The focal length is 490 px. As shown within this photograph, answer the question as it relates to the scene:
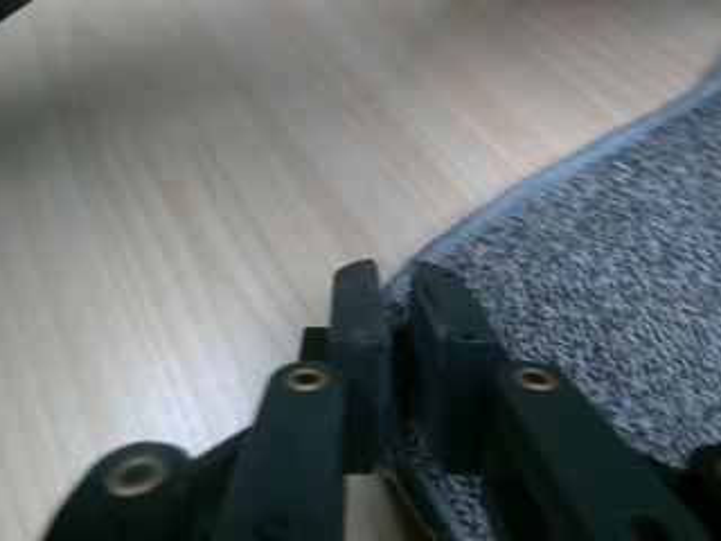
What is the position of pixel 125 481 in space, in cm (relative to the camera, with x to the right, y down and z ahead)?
(-2.7, 2.4, 5.5)

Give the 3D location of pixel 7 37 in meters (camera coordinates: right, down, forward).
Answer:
(-0.120, -0.079, 0.163)

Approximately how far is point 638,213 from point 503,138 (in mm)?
41

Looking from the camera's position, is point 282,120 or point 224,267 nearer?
point 224,267

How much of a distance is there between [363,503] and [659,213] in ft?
0.344

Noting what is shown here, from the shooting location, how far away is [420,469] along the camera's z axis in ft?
0.281

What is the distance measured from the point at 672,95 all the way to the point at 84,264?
17.3cm

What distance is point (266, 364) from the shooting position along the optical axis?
0.113 m

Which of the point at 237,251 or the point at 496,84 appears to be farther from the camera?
the point at 496,84

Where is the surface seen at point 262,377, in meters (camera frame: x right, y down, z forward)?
(-0.022, 0.025, 0.112)

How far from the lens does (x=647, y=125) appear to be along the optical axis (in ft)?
0.464

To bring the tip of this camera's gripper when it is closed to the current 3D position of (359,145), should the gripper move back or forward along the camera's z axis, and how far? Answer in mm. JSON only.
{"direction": "forward", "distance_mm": 28}

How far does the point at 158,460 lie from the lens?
0.058 meters

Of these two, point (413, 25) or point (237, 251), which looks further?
point (413, 25)

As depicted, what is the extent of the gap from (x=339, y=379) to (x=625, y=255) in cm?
9.1

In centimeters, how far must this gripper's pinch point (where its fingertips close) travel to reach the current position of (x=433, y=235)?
2.5

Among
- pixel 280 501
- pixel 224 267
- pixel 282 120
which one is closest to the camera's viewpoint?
pixel 280 501

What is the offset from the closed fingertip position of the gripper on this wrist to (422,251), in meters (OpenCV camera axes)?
(0.009, -0.011, 0.009)

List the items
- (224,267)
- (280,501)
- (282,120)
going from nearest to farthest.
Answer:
(280,501)
(224,267)
(282,120)

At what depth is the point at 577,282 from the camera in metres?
0.121

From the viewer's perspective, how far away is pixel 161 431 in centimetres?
10.7

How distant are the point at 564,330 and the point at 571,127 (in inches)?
2.46

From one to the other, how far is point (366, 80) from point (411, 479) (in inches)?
4.56

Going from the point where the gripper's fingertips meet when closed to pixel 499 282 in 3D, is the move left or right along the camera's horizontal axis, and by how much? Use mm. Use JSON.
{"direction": "right", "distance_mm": 26}

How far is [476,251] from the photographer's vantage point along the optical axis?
0.125 metres

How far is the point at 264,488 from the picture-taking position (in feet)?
0.167

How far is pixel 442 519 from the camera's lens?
3.24 inches
